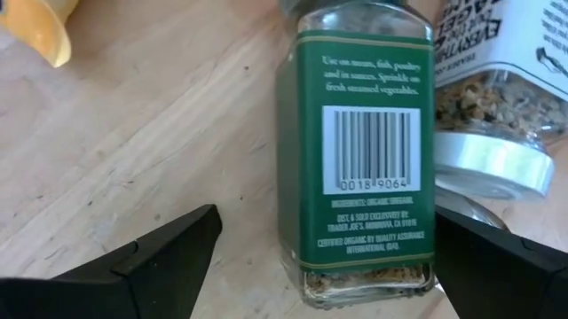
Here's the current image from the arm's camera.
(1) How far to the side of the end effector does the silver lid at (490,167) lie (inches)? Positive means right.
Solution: 2.0
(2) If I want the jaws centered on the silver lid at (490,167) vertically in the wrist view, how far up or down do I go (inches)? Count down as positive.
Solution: -1.0
